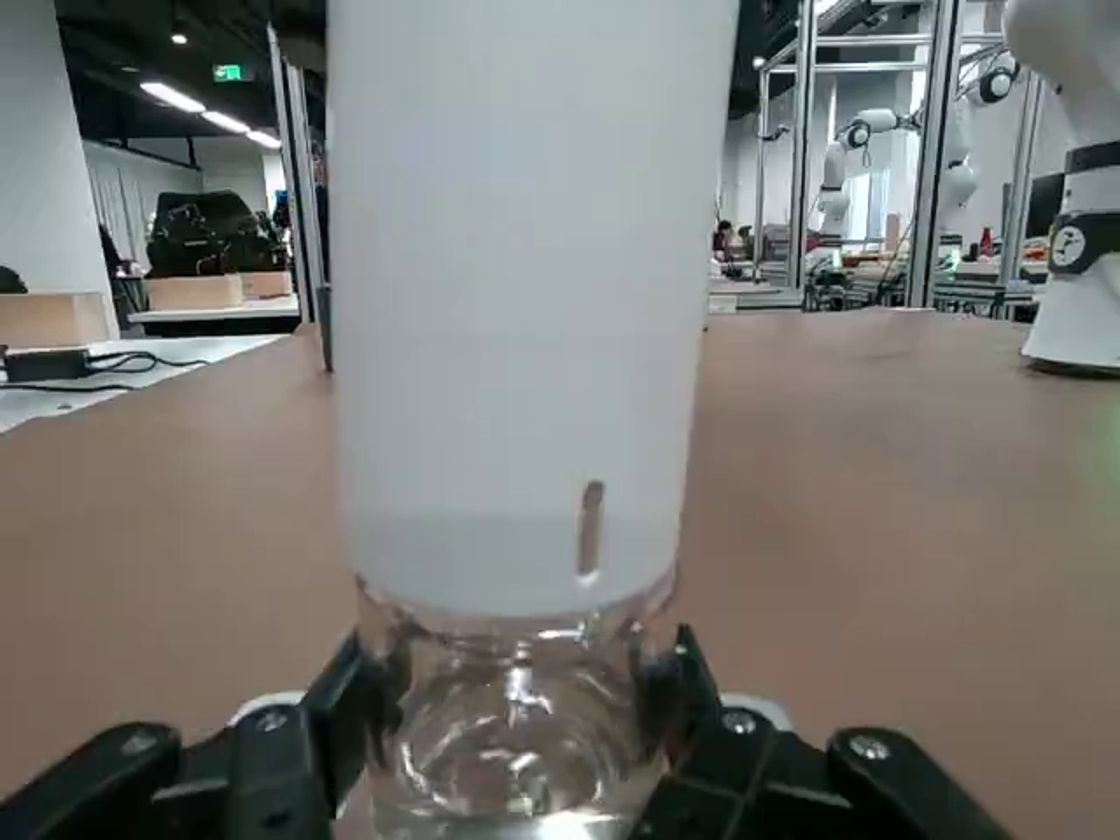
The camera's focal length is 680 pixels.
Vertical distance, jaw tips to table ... 4.1 cm
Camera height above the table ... 12.9 cm
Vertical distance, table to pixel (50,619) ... 0.0 cm
